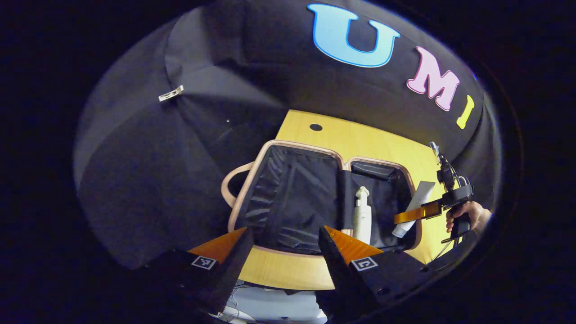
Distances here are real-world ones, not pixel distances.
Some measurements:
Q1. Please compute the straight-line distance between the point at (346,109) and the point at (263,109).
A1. Estimated: 385 millimetres.

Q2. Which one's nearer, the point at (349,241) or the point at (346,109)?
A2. That would be the point at (349,241).

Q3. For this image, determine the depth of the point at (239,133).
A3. Maybe 678 millimetres.

